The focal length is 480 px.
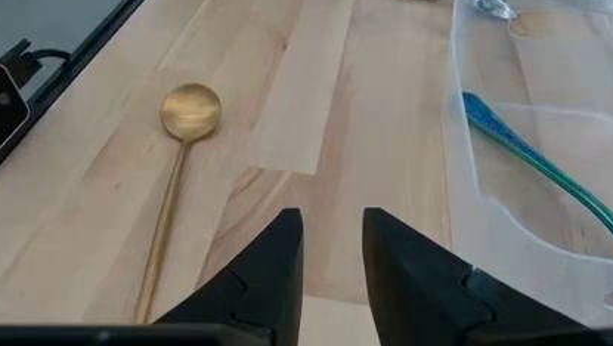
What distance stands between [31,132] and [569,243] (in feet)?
1.089

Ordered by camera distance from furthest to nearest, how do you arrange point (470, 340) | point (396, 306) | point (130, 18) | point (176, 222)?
point (130, 18) → point (176, 222) → point (396, 306) → point (470, 340)

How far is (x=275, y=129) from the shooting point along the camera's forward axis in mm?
317

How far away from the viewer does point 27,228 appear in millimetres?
260

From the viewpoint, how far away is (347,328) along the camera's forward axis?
0.740 feet

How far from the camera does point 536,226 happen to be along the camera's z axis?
0.266 m

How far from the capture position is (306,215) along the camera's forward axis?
10.64 inches

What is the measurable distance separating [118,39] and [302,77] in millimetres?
161

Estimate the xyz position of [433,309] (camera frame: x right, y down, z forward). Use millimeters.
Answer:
(19, 20, 73)

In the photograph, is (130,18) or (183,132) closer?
(183,132)

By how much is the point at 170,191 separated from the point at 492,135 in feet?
0.660

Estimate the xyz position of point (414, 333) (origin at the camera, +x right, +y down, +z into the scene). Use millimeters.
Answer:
(18, 26, 81)

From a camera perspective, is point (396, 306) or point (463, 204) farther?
point (463, 204)

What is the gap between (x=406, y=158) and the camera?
0.984 ft

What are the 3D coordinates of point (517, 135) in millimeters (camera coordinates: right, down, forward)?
(138, -25, 316)

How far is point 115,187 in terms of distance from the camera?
282 millimetres

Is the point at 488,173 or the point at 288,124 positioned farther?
the point at 288,124

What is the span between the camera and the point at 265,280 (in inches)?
2.82

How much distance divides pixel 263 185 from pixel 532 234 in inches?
5.92

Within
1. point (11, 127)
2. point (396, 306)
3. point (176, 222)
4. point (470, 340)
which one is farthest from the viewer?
point (11, 127)

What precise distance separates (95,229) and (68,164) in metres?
0.058

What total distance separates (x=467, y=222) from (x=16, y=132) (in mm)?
279

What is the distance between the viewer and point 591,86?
35.3cm
